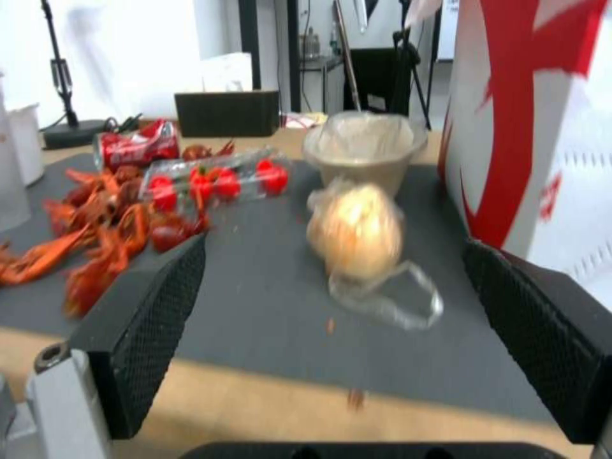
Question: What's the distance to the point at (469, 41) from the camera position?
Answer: 11.3 inches

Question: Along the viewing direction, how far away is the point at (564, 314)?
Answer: 3.0 inches

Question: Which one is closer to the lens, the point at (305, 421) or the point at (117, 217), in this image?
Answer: the point at (305, 421)

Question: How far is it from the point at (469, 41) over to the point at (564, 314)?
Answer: 10.7 inches

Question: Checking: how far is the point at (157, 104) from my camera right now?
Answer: 32.4 inches

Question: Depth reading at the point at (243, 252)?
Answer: 12.6 inches

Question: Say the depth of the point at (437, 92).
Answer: 99.7 inches

